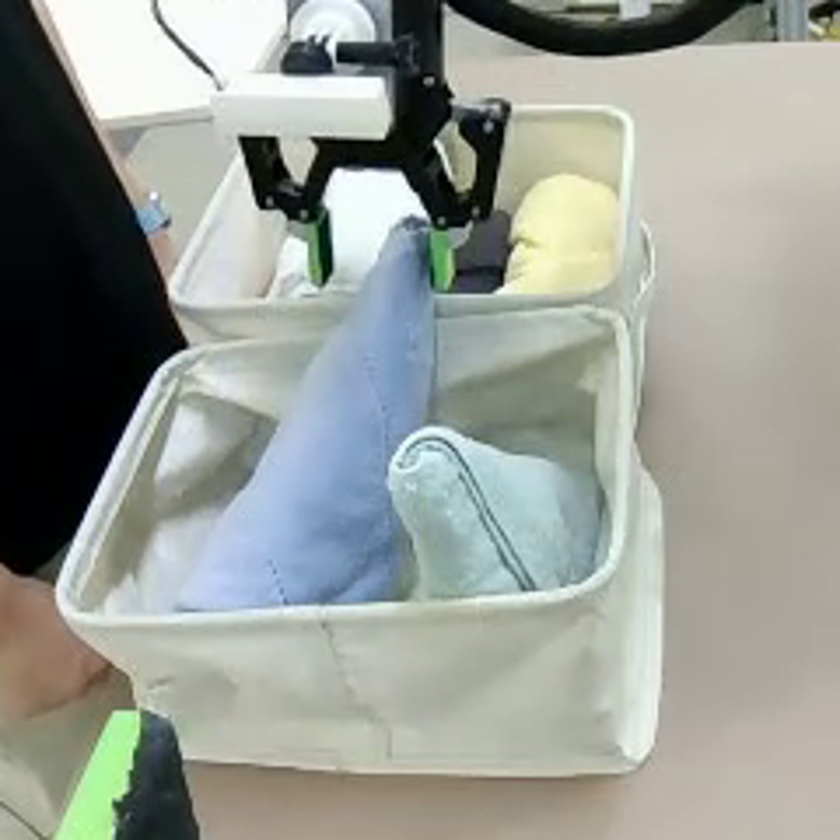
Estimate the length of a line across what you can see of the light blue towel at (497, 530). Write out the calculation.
Physical size ≈ 6.4 cm
Edges: (497, 449), (497, 593)
Size in the image = 593 - 449 = 144 px
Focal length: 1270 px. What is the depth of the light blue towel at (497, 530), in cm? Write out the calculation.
Depth = focal length · physical size / size in the image = 1270 · 6.4 / 144 = 56.4 cm
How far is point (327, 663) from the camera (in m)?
0.576
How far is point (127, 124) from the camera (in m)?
1.318
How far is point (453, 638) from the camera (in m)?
0.555
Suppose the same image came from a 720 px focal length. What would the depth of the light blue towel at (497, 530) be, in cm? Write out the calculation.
Depth = focal length · physical size / size in the image = 720 · 6.4 / 144 = 32.0 cm
